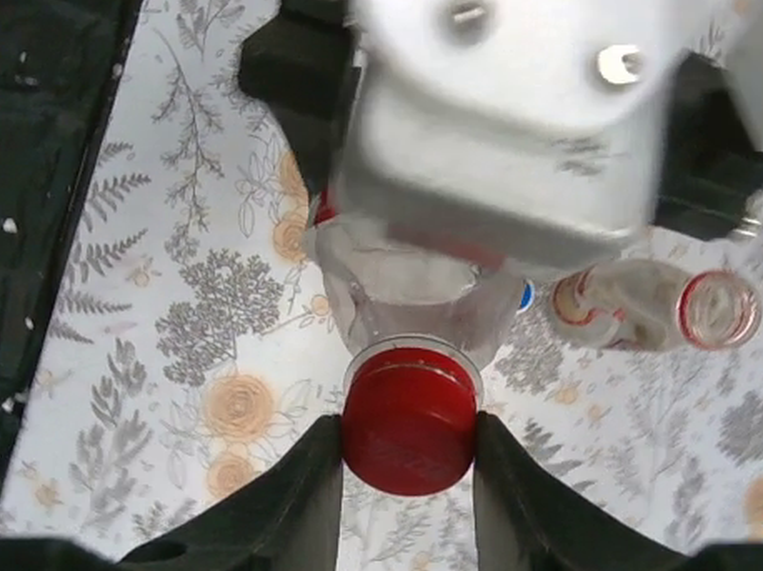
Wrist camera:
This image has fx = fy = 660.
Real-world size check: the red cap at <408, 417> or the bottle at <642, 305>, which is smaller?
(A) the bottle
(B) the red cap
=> B
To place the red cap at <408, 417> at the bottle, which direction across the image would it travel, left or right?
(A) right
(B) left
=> A
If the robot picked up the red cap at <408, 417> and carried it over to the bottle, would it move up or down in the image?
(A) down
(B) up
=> B
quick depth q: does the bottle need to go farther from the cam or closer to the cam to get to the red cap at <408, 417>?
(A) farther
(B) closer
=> B
